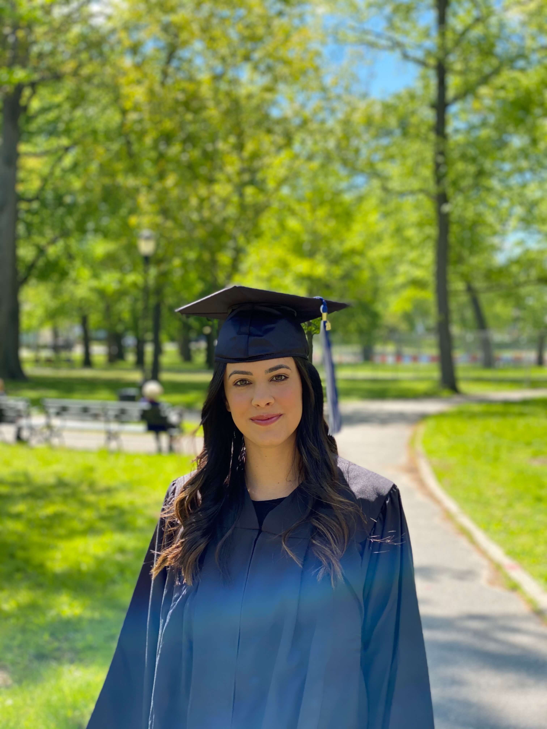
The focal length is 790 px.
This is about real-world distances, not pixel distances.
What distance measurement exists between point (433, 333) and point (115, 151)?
28.2 m

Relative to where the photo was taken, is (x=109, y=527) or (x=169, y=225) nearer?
(x=109, y=527)

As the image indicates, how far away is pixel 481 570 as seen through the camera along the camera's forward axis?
696cm

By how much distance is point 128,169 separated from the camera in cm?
2303

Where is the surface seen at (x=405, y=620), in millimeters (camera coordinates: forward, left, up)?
(2121, -355, -690)

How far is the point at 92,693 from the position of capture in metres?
4.27

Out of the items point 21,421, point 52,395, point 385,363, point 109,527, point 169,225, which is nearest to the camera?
point 109,527

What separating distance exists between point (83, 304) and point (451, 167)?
2698cm

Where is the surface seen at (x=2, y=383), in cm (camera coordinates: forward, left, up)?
(1805, 622, -43)

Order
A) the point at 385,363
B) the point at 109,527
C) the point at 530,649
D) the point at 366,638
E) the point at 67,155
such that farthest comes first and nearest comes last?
the point at 385,363
the point at 67,155
the point at 109,527
the point at 530,649
the point at 366,638

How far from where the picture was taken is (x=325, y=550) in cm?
208

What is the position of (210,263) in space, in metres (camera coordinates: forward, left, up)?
(18.11, 1.45, 2.32)

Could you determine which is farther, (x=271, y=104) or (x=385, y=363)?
(x=385, y=363)

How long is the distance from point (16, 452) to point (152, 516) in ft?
18.2

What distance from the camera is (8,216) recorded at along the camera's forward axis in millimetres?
18656

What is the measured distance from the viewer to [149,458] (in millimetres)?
12250

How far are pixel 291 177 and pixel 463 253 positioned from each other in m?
13.4

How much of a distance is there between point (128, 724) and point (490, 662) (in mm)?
3292

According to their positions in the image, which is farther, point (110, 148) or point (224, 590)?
point (110, 148)

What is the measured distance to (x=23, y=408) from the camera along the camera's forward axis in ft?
47.3

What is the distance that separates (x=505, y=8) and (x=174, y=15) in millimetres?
10066

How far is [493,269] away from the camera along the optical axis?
29312 mm

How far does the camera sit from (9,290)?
17484 millimetres
